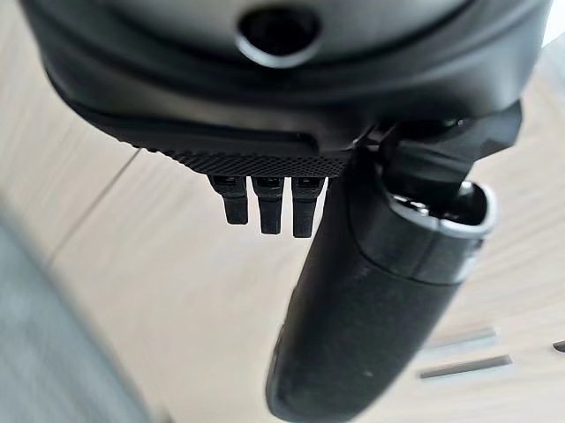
farther from viewpoint pixel [12, 252] vs pixel [242, 297]: pixel [12, 252]
pixel [11, 289] z distance from camera: 49 centimetres
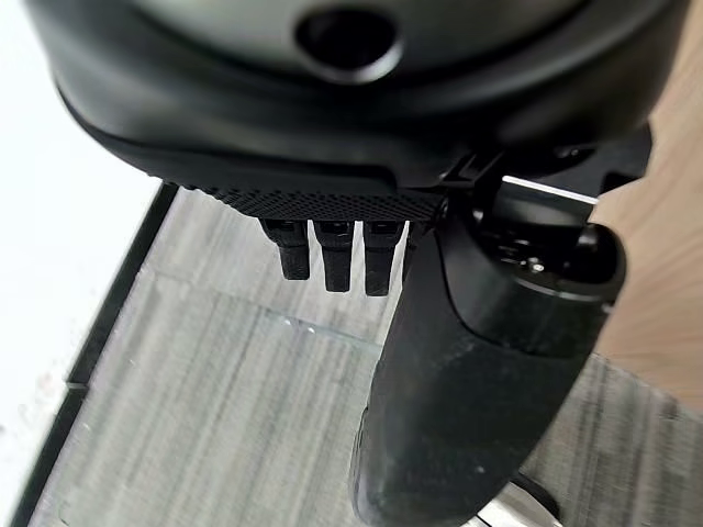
farther from viewpoint pixel [200, 159] vs pixel [238, 477]: pixel [238, 477]
pixel [590, 483] z distance from camera: 48 centimetres
